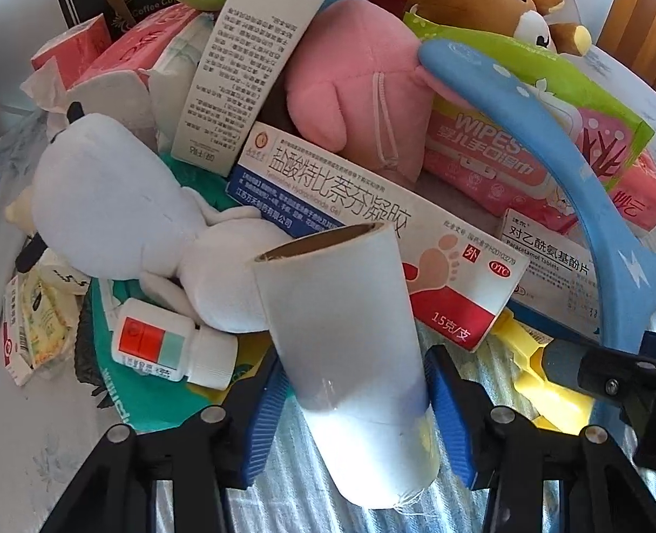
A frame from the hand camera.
As seen in the photo, which lies farther from the camera: pixel (79, 326) or the white roll at pixel (349, 333)?
Answer:
pixel (79, 326)
which is nearer, pixel (176, 106) or pixel (480, 57)
Answer:
pixel (480, 57)
Say how far pixel (208, 364) is from pixel (96, 416). [centimetres] Leave out the unit.
Answer:
10.8
Which of the boomerang at pixel (543, 144) and pixel (176, 46) is at the front, depth-wise?
Answer:
boomerang at pixel (543, 144)
